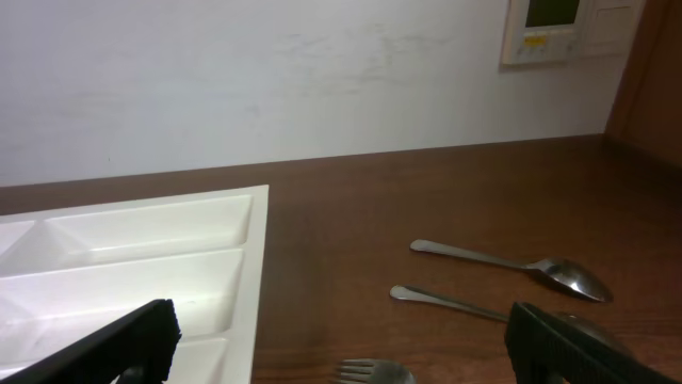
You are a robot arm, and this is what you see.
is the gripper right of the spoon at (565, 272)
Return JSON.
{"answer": false}
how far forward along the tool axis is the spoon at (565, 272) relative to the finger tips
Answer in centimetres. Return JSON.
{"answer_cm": 18.8}
